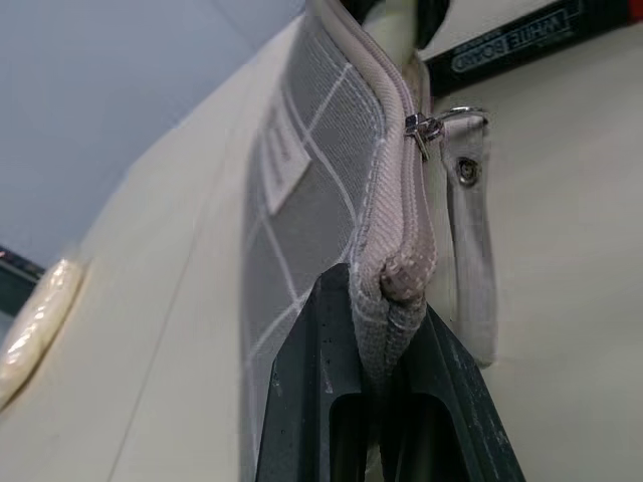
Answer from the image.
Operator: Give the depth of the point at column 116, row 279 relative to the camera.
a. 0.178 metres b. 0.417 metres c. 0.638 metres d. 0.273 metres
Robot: b. 0.417 metres
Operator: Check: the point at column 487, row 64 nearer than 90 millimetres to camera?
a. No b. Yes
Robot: a. No
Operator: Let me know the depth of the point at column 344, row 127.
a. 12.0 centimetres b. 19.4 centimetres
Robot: a. 12.0 centimetres
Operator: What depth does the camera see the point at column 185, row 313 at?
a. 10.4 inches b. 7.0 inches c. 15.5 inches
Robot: a. 10.4 inches
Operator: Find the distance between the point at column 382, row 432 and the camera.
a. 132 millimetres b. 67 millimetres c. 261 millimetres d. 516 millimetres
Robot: b. 67 millimetres
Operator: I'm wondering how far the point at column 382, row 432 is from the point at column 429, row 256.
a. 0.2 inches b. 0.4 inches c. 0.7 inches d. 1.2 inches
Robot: d. 1.2 inches
